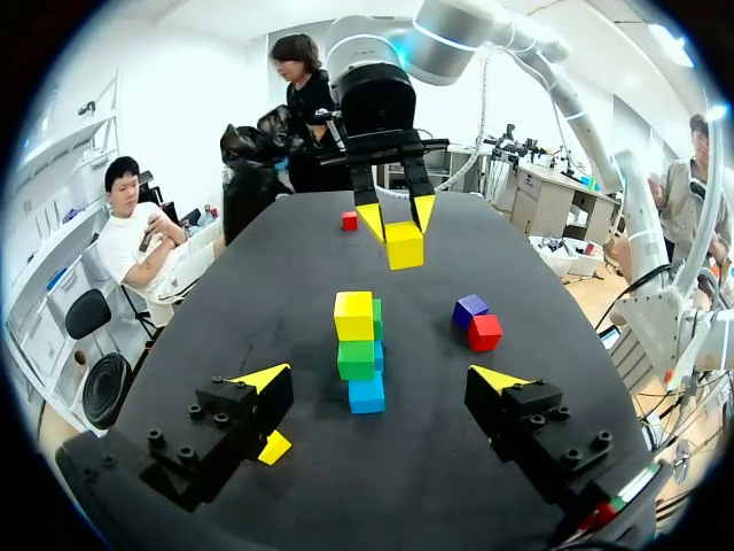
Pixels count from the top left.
From the camera's point of view, which is nearer: point (337, 486) or point (461, 254)? Tell me briefly.
point (337, 486)

Is point (364, 424) set back farther from the camera than point (391, 373)? Answer yes or no.
No.

Estimate the true distance between point (364, 424) and point (428, 150). Answer in a sentence.
It's about 27.6 cm.

What distance separates point (428, 150) from the camera? Answer in a sentence.
Point (428, 150) sits about 22.2 cm away.

What's the camera depth reading for point (236, 373)? Tell me briefly.
Around 22.9 cm.

Does the gap between the lens and point (346, 299) exceed 40 cm? Answer yes or no.
No.

I'm wondering how far point (391, 373) is from point (461, 254). Tell me briefly.
Roughly 27.8 cm.

